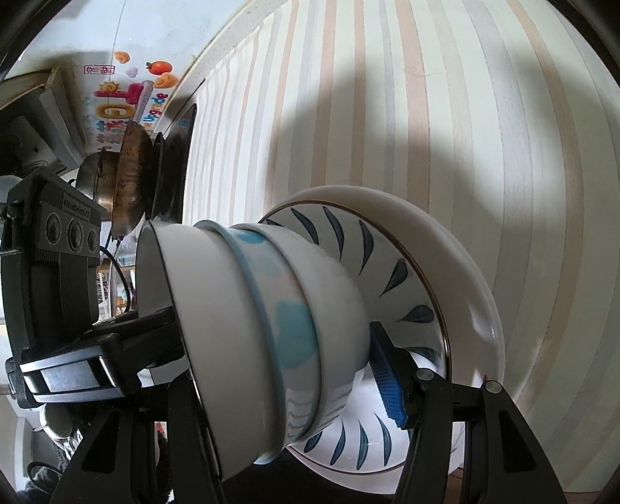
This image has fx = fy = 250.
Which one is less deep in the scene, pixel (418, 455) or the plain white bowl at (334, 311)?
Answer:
pixel (418, 455)
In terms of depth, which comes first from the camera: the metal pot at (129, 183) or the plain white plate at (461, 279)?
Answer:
plain white plate
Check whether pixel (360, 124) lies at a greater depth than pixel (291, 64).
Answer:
No
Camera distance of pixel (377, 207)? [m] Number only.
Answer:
0.11
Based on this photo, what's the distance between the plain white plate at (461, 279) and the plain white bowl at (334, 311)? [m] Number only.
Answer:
0.05
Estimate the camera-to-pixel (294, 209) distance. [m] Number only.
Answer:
0.15
